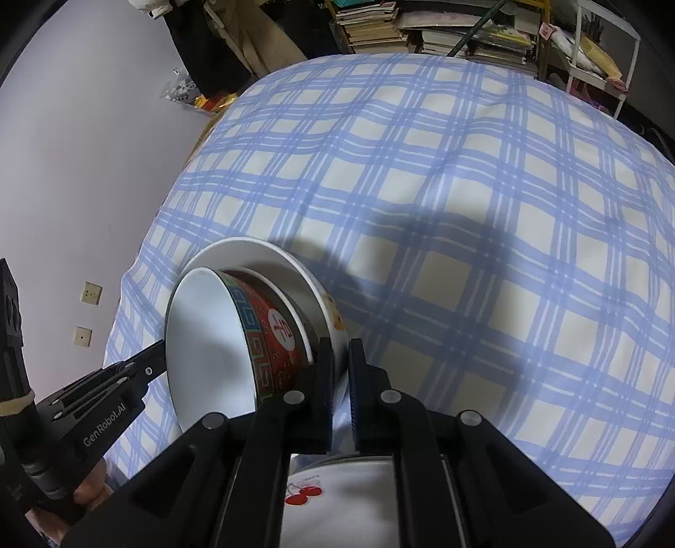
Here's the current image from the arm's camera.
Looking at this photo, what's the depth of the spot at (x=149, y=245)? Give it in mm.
298mm.

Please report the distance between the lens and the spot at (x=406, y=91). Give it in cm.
20.1cm.

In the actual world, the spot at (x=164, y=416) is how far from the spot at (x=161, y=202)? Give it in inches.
40.2in.

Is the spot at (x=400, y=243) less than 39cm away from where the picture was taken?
Yep.

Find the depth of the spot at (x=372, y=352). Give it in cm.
15.0cm.

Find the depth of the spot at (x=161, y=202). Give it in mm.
898mm.

